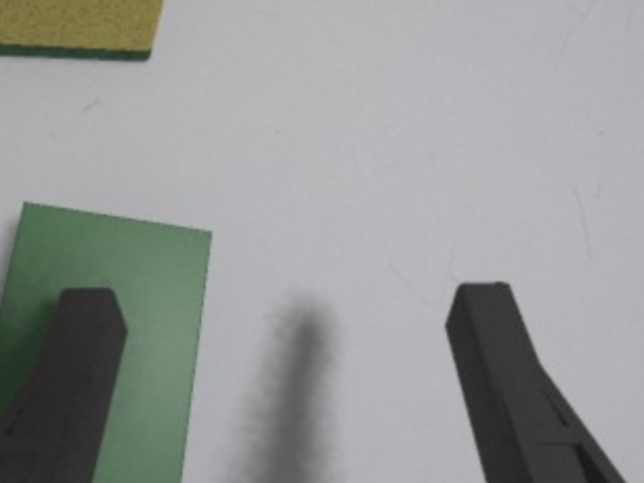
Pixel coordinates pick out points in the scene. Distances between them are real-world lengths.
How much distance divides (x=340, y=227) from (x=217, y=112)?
2.10 inches

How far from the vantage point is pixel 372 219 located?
0.598ft

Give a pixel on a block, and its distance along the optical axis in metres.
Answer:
[154, 351], 0.124 metres

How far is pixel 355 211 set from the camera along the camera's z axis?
180 millimetres

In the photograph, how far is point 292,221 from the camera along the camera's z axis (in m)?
0.17

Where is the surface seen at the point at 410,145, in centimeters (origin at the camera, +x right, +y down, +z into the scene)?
(3.1, -3.4, 19.4)

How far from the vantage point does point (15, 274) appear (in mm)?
115

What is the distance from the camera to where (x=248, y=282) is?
16.1cm

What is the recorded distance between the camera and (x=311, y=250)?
17.1cm

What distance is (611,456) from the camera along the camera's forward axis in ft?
0.67

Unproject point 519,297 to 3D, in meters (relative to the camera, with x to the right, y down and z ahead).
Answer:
(0.069, 0.019, 0.201)

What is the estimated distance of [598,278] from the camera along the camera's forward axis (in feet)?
0.71

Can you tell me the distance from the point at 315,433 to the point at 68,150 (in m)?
0.11
